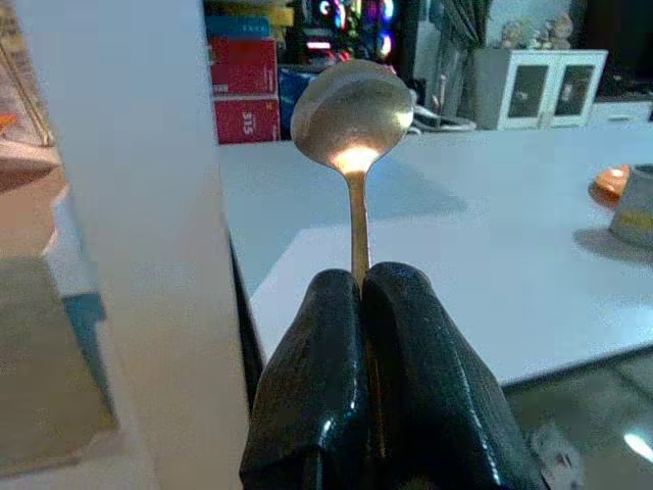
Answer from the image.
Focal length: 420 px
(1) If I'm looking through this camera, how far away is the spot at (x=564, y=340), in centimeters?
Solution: Close to 31 centimeters.
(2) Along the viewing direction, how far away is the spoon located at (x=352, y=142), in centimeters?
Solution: I'd say 13 centimeters.
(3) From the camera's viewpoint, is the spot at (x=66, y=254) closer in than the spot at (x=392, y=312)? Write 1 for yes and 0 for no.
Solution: 0
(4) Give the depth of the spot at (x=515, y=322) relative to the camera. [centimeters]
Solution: The camera is 33 centimeters from the spot at (x=515, y=322).
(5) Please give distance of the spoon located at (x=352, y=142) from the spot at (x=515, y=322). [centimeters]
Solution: roughly 26 centimeters
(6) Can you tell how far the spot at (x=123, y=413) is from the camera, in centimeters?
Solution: It's roughly 35 centimeters from the lens.
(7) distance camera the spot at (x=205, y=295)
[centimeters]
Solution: It's about 31 centimeters away.
